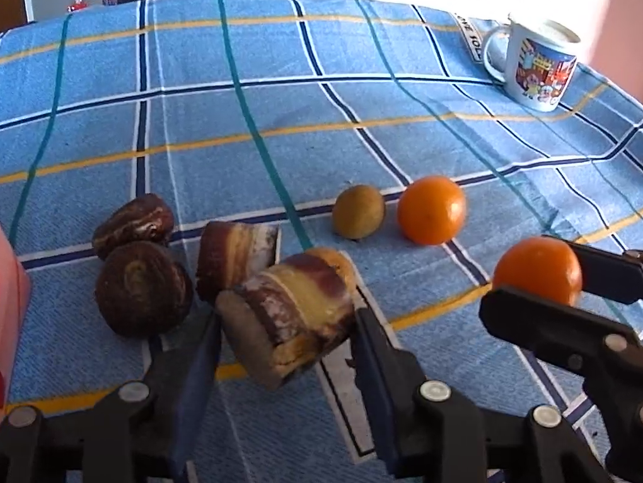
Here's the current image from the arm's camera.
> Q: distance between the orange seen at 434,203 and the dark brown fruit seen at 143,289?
About 13.7 centimetres
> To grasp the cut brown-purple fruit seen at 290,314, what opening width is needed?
About 3.7 centimetres
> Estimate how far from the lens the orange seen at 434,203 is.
About 17.9 centimetres
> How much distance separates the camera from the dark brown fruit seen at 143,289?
About 13.6 centimetres
